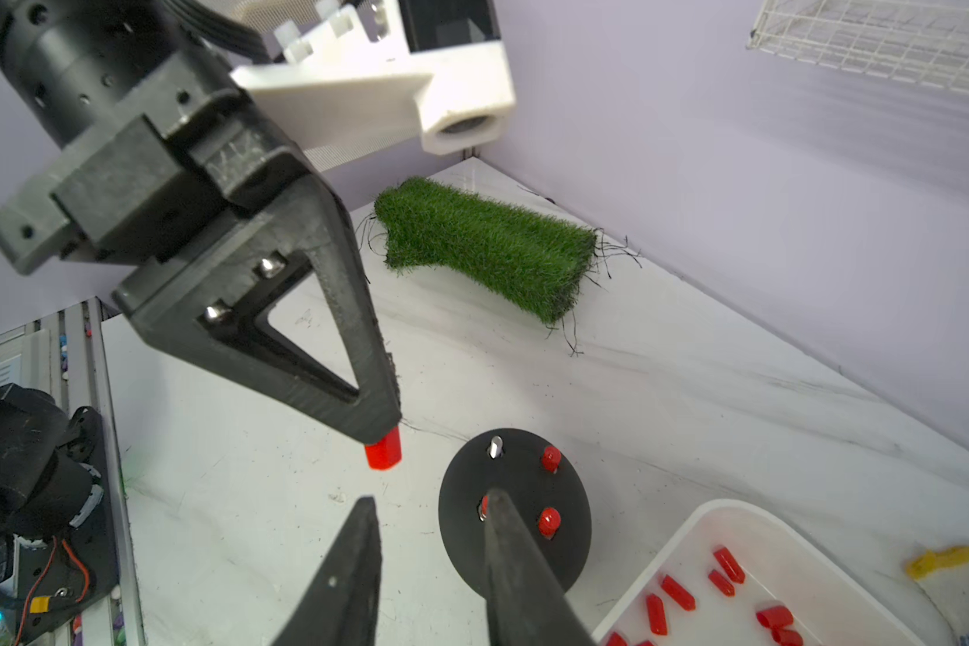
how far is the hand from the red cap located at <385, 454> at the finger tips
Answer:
1.7 in.
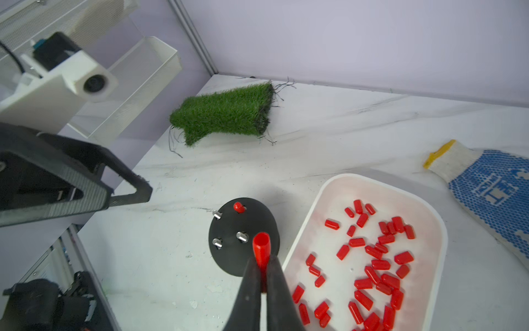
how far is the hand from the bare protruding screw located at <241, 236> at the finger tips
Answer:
7.1 in.
